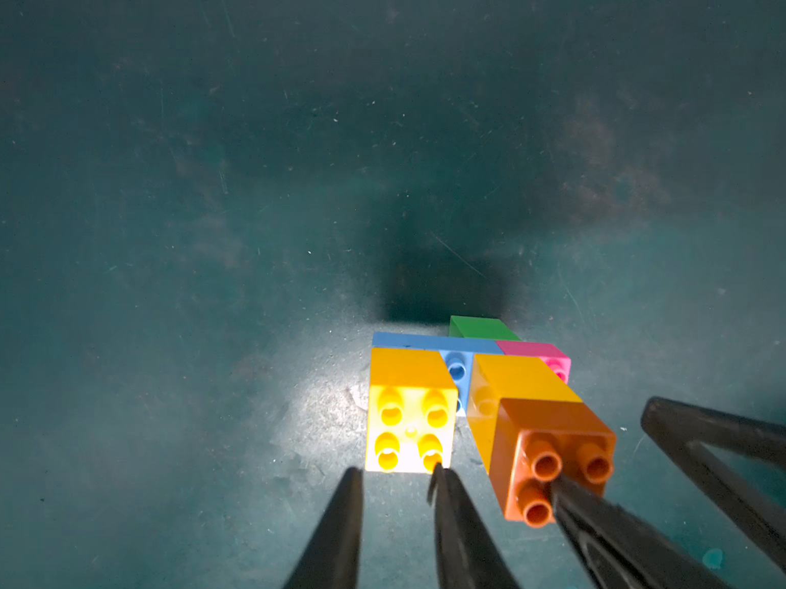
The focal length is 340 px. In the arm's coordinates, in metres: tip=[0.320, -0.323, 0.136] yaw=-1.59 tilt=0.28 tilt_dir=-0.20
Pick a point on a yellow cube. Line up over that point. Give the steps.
Yellow cube: pixel (410, 424)
Where the gripper would land: (396, 433)
Offset right in the picture ≈ 0.005 m
Offset up in the picture ≈ 0.003 m
Picture right, in the arm's axes = (cos(yaw), sin(yaw)) = (cos(-1.59), sin(-1.59)) = (-0.019, -1.000)
Picture up, in the arm's axes = (-sin(yaw), cos(yaw)) = (1.000, -0.019)
Move = offset right × picture right + offset up × picture up = 0.005 × (-0.019, -1.000) + 0.003 × (1.000, -0.019) = (0.003, -0.005) m
Target = tip + move = (0.320, -0.323) + (0.003, -0.005) = (0.323, -0.328) m
Distance to move = √(0.003² + (-0.005)²) = 0.006 m
Lined up to begin with (within 0.02 m)? 0.006 < 0.02, so yes
